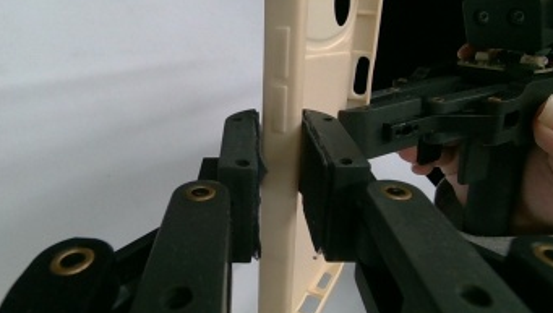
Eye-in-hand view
Question: I'd like the distance from the camera to the spot at x=292, y=213.
1) 5.2 cm
2) 2.6 cm
3) 10.6 cm
4) 1.3 cm
Answer: 3

Question: Of the spot at x=522, y=188 and the spot at x=341, y=300, is the latter farther from the camera?
1) No
2) Yes
Answer: 2

Question: How far into the scene is the spot at x=21, y=164, counting from the camera?
1) 19.1 cm
2) 5.6 cm
3) 35.2 cm
4) 10.4 cm
Answer: 1

Question: So how far away from us is the spot at x=111, y=59 in this picture?
1) 27.5 cm
2) 12.9 cm
Answer: 1

